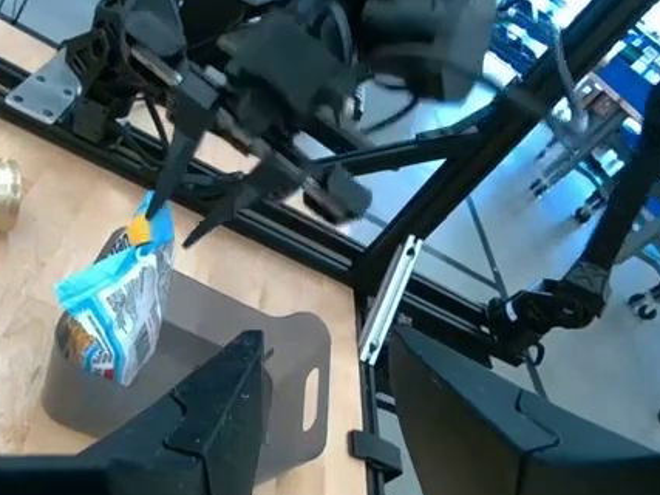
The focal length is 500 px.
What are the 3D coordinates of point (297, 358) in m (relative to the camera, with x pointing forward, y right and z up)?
(0.441, -0.030, -0.098)

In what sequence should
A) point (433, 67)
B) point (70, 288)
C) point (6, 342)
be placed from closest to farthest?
1. point (70, 288)
2. point (433, 67)
3. point (6, 342)

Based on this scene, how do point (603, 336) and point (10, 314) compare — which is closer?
point (10, 314)

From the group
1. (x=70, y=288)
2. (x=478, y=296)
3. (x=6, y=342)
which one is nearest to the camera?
(x=70, y=288)

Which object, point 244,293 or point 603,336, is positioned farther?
point 603,336

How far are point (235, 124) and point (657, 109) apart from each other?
0.50 metres

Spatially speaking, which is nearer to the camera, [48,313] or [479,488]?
[479,488]

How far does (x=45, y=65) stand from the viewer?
1.768ft

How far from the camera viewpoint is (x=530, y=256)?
370.1cm

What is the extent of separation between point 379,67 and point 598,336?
3.55 m

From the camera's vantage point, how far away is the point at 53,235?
0.42 m

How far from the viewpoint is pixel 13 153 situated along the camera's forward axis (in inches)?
17.98

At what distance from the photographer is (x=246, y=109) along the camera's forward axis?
29.6cm

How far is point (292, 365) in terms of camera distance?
44.0 centimetres

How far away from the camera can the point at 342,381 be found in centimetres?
52.0

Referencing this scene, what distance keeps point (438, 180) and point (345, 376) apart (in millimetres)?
232

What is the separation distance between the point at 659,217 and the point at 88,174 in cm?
427.0

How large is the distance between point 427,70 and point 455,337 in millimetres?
480

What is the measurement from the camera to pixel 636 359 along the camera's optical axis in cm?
344.9

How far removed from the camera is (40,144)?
1.602ft

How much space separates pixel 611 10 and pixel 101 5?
1.468 ft

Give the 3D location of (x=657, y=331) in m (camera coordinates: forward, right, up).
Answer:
(4.104, 2.507, -0.653)

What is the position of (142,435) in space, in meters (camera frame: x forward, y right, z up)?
(0.060, -0.023, -0.023)
